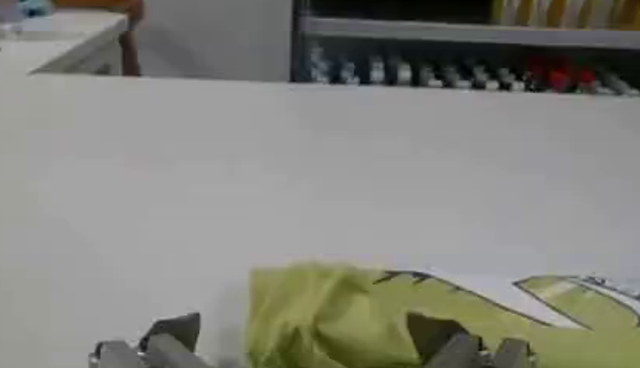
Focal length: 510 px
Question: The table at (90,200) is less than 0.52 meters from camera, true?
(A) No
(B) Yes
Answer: B

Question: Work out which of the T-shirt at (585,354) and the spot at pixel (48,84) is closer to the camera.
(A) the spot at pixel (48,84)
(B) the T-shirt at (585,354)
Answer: B

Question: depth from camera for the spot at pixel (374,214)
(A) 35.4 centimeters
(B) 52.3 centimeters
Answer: A

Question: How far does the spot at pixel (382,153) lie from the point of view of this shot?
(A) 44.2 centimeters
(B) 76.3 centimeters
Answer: A

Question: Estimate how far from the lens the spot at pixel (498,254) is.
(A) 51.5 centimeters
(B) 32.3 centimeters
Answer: B

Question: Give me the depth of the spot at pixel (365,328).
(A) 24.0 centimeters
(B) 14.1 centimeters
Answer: A

